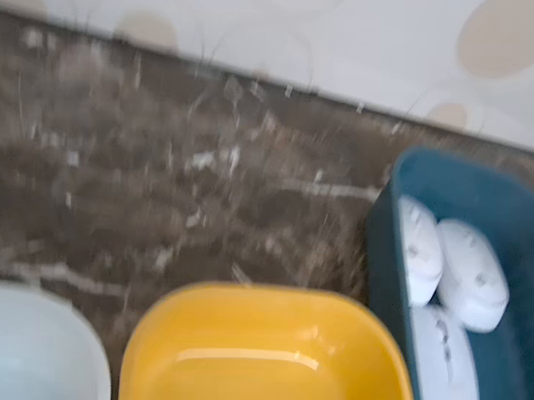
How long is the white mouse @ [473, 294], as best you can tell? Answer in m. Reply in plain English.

0.091 meters or so.

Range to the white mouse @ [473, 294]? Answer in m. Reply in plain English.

0.392 meters, roughly.

